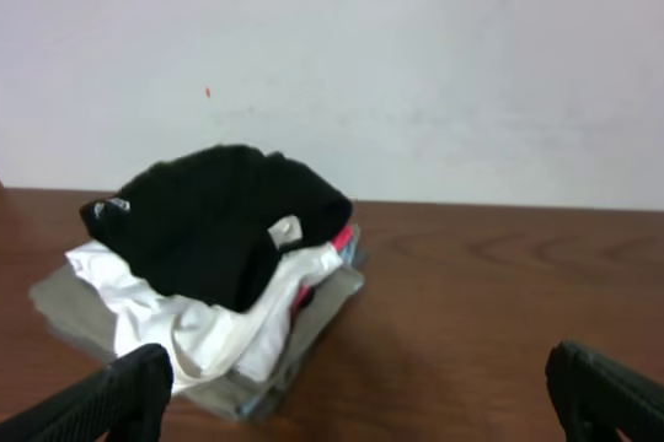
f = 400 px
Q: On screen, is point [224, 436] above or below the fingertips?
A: below
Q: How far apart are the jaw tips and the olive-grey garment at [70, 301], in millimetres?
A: 417 millimetres
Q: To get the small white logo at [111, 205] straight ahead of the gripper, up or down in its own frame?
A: down
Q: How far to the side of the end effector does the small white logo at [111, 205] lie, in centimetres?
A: 24.1 centimetres to the left
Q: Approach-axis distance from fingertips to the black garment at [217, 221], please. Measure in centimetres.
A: 26.7 centimetres
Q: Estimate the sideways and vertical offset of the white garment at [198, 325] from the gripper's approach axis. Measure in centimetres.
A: 13.6 centimetres to the left and 15.5 centimetres down
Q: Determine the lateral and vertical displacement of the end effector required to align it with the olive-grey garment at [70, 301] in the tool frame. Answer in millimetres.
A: 288 millimetres to the left and 173 millimetres down
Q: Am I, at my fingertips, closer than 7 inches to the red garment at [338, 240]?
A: no
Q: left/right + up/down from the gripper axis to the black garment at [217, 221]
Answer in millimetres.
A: 135 millimetres to the left and 94 millimetres down
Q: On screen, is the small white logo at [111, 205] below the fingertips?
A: no
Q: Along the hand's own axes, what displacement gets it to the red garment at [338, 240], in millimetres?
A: 24 millimetres to the left, 138 millimetres down and 311 millimetres forward
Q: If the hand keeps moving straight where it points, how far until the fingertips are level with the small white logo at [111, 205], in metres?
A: 0.279 metres
